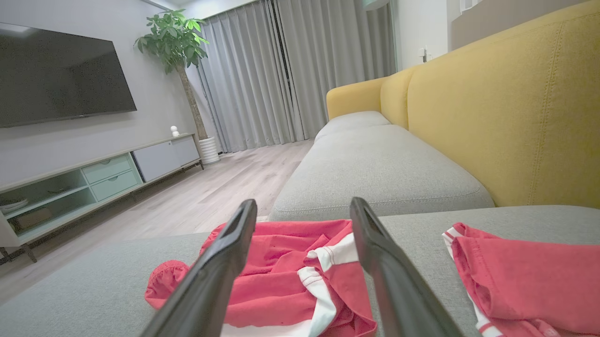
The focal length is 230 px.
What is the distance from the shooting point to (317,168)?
31.69 inches

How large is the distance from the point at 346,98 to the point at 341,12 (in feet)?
4.484

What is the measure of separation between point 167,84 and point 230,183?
74.71 inches

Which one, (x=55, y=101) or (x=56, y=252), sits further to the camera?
(x=55, y=101)

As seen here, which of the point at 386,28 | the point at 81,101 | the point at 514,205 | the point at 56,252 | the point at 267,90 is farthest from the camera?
the point at 267,90

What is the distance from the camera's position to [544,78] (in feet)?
1.282

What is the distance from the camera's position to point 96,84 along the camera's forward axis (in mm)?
2069

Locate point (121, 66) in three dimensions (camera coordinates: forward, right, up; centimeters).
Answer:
(240.9, -191.7, 129.9)

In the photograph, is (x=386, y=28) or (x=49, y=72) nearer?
(x=49, y=72)

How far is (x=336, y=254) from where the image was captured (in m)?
0.249

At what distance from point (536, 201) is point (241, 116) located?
377.7 cm

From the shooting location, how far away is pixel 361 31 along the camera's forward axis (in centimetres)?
304.2

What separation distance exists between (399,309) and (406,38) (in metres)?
2.998

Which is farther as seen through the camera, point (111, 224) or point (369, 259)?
point (111, 224)

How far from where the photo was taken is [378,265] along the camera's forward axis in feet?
0.258

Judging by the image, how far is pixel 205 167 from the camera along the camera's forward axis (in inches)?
125.34

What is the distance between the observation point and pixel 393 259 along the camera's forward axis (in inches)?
3.03

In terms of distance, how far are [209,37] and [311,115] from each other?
6.299 feet

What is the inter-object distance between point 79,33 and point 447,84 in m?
3.014

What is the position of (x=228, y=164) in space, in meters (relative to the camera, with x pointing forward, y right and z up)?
(3.053, -0.943, 0.303)

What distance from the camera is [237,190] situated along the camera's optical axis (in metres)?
1.935

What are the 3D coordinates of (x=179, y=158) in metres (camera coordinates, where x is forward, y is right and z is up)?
(2.654, -1.384, 0.335)

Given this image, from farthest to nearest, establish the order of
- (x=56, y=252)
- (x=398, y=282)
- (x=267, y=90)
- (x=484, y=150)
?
1. (x=267, y=90)
2. (x=56, y=252)
3. (x=484, y=150)
4. (x=398, y=282)
